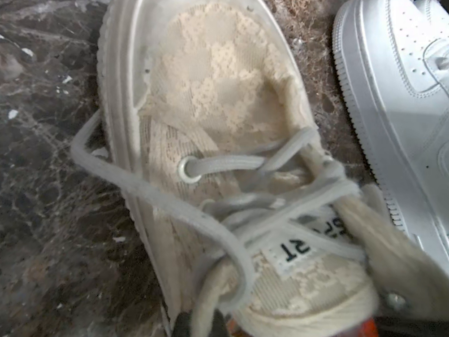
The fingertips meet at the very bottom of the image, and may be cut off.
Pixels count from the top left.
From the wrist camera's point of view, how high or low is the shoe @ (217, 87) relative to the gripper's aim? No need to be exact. Up by 2 inches
